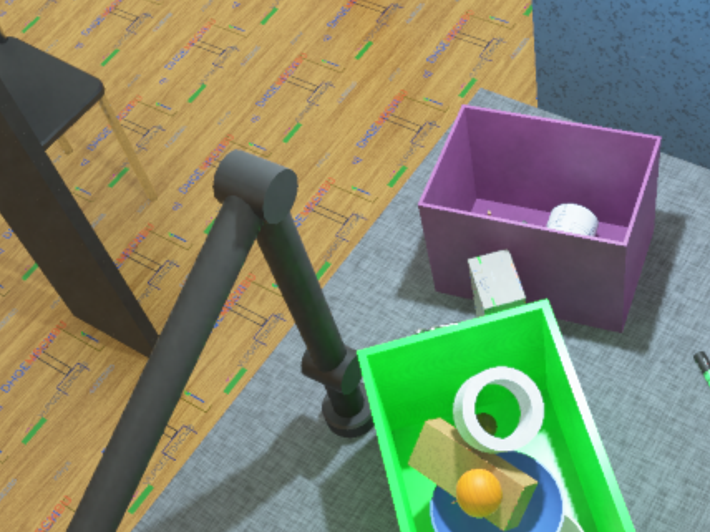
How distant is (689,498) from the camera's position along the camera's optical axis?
1.46 metres

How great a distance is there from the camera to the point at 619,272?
1505mm

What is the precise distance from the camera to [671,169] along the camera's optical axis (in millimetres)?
1791

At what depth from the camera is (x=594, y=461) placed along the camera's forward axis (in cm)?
131.3

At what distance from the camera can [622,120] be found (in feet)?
7.01

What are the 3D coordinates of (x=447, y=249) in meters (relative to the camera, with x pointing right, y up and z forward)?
(0.138, 0.025, 1.622)

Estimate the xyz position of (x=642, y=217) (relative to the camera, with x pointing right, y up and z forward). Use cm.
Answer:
(41.3, 6.9, 155.4)

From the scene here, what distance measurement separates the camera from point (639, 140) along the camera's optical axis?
1.57 m

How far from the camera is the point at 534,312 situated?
1424mm

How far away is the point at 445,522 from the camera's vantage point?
4.646 feet

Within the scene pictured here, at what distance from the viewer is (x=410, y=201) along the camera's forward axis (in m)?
1.85
